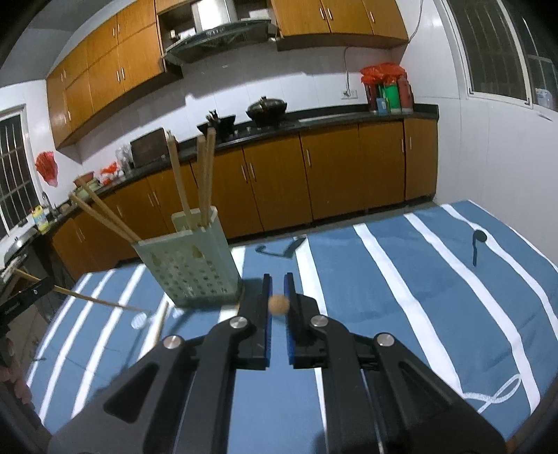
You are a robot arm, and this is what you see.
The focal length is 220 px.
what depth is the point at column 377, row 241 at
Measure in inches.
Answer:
15.3 in
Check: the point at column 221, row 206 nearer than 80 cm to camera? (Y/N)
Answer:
N
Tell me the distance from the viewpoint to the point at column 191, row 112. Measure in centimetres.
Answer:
167.1 cm
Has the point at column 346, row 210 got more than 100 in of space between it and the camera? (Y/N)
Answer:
N
